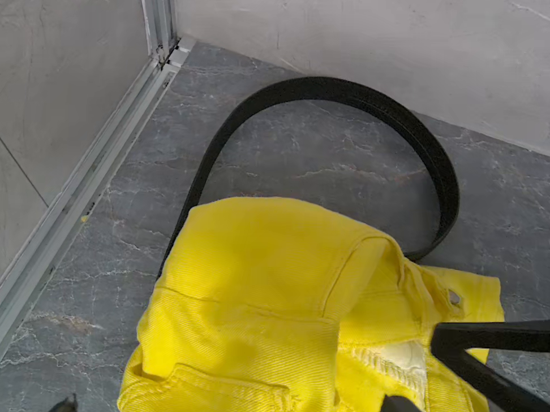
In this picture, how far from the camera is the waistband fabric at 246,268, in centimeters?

~27.6 cm

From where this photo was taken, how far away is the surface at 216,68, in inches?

~20.1 in

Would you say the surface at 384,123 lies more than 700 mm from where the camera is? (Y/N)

N

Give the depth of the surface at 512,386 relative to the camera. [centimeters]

~18.5 cm

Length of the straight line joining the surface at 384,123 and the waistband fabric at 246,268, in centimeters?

~30.9 cm

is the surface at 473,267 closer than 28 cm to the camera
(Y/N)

N

